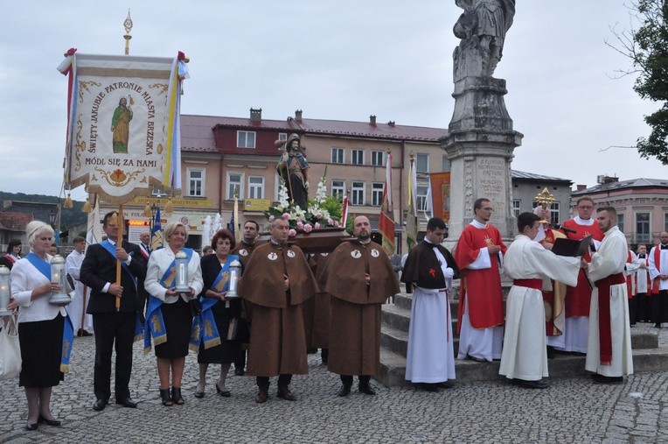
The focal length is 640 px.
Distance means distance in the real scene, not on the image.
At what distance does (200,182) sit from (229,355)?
35470 mm

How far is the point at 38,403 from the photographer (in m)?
5.88

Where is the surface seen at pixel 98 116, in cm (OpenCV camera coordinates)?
(-242, -108, 655)

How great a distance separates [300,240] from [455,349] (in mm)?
2660

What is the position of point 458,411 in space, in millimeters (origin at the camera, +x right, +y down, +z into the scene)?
(1218, 1846, 6234)

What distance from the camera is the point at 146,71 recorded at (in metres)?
6.68

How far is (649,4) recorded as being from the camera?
21.4 meters

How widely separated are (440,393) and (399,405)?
757 millimetres

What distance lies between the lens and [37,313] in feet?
18.2

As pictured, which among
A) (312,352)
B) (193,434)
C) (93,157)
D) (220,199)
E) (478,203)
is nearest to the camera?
(193,434)

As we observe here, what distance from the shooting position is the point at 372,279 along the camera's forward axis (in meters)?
6.98

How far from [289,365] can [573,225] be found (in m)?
4.37

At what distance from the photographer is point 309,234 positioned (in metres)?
9.30

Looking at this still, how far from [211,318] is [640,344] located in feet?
18.8

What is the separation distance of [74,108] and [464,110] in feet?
20.2

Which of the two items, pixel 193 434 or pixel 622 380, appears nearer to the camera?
pixel 193 434

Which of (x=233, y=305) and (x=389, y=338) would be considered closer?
(x=233, y=305)

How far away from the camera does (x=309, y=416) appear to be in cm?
609

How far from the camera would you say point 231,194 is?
41812mm

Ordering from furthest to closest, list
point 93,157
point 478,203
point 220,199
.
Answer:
point 220,199 → point 478,203 → point 93,157

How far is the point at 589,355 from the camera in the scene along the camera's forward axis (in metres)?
7.53

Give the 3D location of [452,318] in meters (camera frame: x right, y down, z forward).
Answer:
(1.59, 1.29, 8.58)

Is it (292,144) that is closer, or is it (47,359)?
(47,359)
